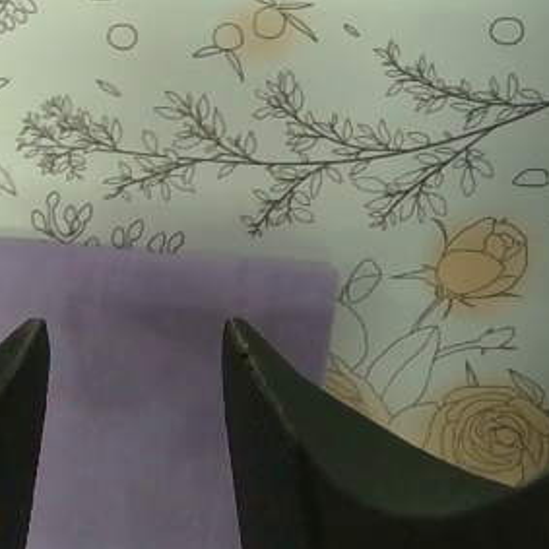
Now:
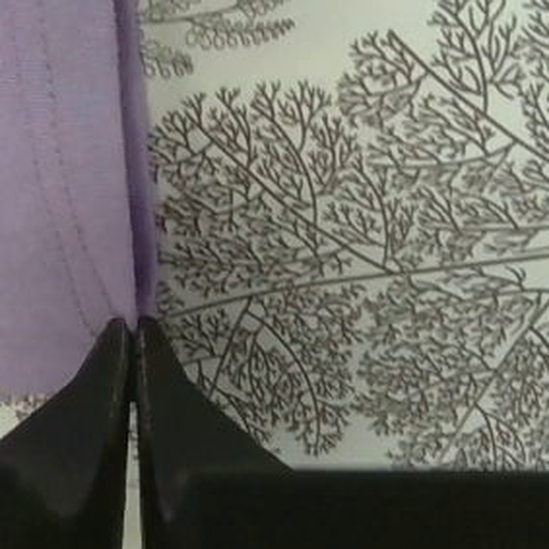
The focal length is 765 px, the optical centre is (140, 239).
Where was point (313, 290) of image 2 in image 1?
out of view
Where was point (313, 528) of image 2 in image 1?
on the gripper
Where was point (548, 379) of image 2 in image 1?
out of view
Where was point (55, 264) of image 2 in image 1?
out of view
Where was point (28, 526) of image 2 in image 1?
on the gripper
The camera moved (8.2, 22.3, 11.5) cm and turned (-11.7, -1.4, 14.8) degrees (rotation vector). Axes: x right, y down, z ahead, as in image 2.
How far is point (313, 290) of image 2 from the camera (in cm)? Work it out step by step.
Same point in image 1: out of view, so can't triangulate
Estimated depth ≈ 14.7 cm
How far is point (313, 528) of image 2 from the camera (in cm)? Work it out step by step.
Same point in image 1: it moves with the camera, so can't triangulate
Estimated depth ≈ 3.2 cm
